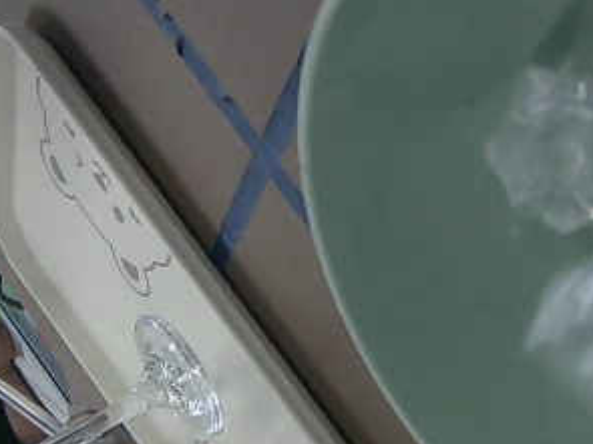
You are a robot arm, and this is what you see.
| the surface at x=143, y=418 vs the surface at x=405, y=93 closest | the surface at x=405, y=93 |
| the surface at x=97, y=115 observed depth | 39.2 cm |
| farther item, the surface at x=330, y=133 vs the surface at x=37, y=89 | the surface at x=37, y=89 |
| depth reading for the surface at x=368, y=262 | 19.4 cm |
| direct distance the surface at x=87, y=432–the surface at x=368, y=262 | 29.4 cm |
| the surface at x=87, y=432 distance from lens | 44.7 cm |
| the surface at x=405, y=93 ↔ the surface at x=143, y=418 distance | 42.2 cm |
